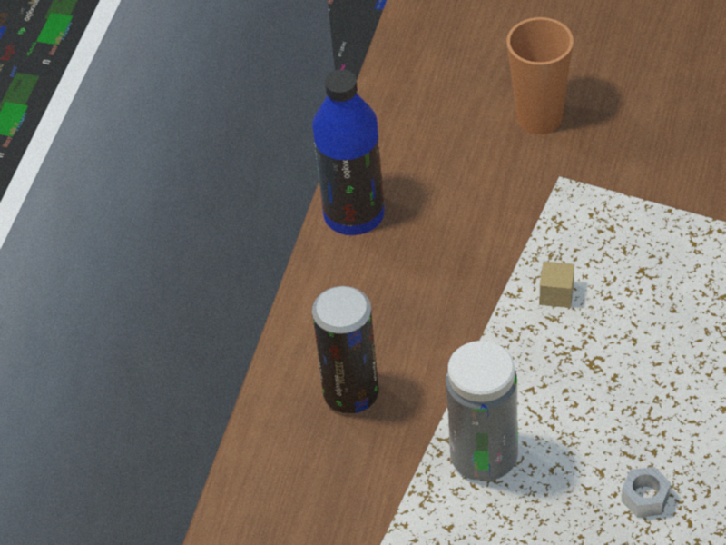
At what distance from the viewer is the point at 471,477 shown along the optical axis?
194.3cm

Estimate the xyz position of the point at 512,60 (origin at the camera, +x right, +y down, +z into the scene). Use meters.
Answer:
(0.149, -0.212, 2.144)

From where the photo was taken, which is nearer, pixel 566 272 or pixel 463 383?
pixel 463 383

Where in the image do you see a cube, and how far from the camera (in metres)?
(556,284), 2.049 metres

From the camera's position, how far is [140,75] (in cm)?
223.8

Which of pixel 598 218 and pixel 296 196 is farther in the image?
pixel 296 196

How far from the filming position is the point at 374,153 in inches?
81.67

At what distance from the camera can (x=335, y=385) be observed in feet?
6.474

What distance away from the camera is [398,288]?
210.1cm

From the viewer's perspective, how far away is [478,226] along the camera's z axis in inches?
84.41

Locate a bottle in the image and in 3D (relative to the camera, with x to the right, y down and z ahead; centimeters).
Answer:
(348, 158), at (-1.4, -10.9, 205.7)

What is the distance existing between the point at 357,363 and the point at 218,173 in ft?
2.230

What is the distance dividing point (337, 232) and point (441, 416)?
0.820 ft

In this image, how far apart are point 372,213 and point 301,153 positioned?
2.701ft

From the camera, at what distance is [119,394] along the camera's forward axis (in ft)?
7.712

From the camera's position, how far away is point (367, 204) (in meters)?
2.117

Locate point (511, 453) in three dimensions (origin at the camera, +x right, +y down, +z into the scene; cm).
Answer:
(13.4, 16.3, 193.0)

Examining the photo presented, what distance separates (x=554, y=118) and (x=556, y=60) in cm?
9.2

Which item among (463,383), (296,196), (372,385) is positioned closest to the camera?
(463,383)
